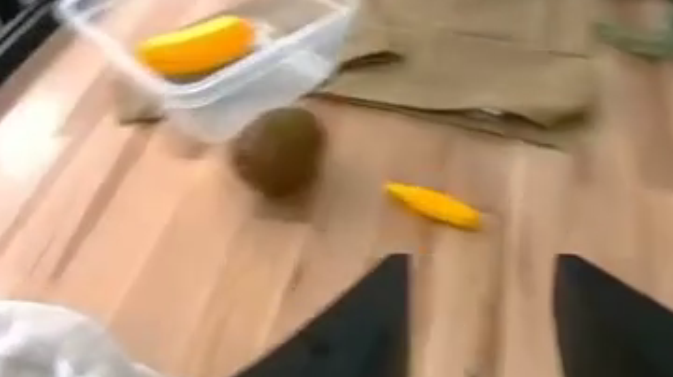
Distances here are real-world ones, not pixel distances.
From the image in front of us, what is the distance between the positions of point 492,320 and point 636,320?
0.29 meters

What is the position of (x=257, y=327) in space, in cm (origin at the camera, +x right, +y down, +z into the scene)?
(-4.4, 8.0, 36.2)

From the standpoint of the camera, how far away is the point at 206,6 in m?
0.59

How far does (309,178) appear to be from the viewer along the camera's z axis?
425 millimetres

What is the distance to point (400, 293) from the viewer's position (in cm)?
8.8

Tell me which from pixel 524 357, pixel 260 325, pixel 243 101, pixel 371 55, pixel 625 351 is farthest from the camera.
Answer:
pixel 371 55

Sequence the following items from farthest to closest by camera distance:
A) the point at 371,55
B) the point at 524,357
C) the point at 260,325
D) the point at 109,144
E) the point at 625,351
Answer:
1. the point at 371,55
2. the point at 109,144
3. the point at 260,325
4. the point at 524,357
5. the point at 625,351

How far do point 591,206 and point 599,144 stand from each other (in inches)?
2.56

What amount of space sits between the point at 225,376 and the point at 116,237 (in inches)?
5.02

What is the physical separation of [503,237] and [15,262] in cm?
30.5

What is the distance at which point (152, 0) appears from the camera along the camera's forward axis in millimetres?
604

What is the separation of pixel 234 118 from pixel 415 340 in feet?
0.68

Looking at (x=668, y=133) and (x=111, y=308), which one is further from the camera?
(x=668, y=133)

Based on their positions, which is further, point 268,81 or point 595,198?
point 268,81

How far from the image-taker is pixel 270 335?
357mm

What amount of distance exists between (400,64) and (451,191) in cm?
14.8

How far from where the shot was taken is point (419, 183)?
1.401ft

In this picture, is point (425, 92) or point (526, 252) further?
point (425, 92)

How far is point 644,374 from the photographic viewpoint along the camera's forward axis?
6.6 cm

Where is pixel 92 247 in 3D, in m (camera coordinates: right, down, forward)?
(-0.151, 0.037, 0.411)

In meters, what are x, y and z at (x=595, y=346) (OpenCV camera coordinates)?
(0.036, 0.022, 0.080)

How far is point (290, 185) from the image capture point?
416mm

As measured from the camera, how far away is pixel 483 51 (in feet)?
1.71
